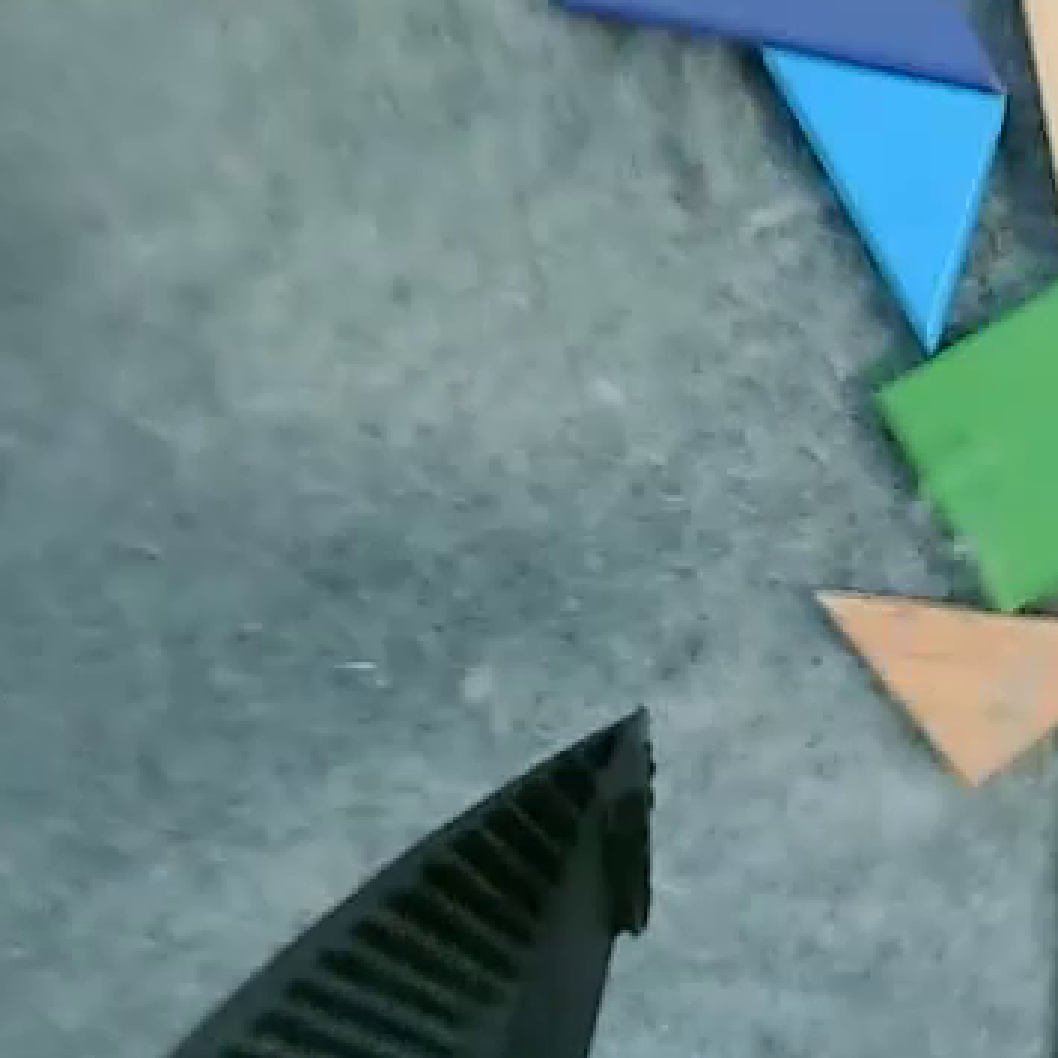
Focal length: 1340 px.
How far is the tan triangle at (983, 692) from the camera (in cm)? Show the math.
Actual span: about 2.5 cm
Edge pixels: (973, 785), (993, 611)
Apparent span = sqrt((993 - 973)^2 + (785 - 611)^2) = 175 px
Depth = focal length * actual span / apparent span = 1340 * 2.5 / 175 = 19.1 cm
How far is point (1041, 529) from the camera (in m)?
0.186
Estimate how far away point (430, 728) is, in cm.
21.7
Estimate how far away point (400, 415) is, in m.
0.216
